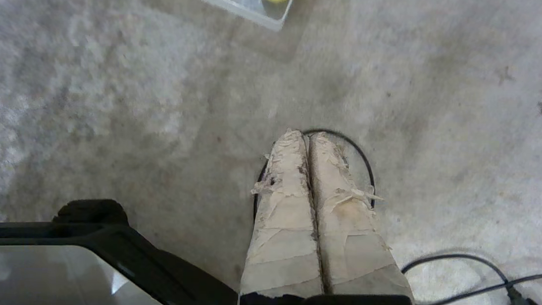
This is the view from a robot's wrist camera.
<question>The surface at <176, 283> or the surface at <495, 155>, which one's closer?</question>
<answer>surface at <176, 283></answer>
<question>Which is further off, the surface at <437, 291> or the surface at <103, 272>?</question>
<answer>surface at <437, 291></answer>
<question>What's the 3D distance the surface at <0, 167> to the surface at <176, 283>, in inches? Digits only.</question>
<answer>18.0</answer>
<question>Estimate the camera's range to the surface at <0, 167>. Measure in inches. Digits only.</question>
<answer>23.3</answer>
<question>What's the length of the vector from the surface at <495, 155> to the surface at <242, 1>, in inches? Digits only.</question>
<answer>19.7</answer>
<question>What's the straight distance from the surface at <103, 272> over to the surface at <437, 291>, in inches? Digits only.</question>
<answer>20.7</answer>
<question>Could you estimate how far the surface at <274, 60> is from the camera, in inches? Digits only.</question>
<answer>21.5</answer>
<question>please estimate depth for the surface at <242, 1>
Measure in inches. Digits only.</question>
<answer>21.5</answer>
